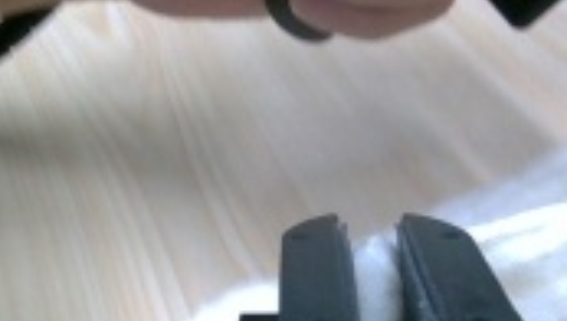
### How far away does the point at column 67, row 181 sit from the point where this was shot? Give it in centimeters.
Maybe 25.4 centimeters.

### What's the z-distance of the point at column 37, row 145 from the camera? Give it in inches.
10.7 inches.

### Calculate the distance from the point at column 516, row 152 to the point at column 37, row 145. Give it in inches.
Just about 6.8 inches.

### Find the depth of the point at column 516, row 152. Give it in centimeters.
About 22.1 centimeters from the camera.

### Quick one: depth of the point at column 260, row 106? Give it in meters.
It's about 0.262 meters away.

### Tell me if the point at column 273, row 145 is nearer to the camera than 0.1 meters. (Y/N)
N

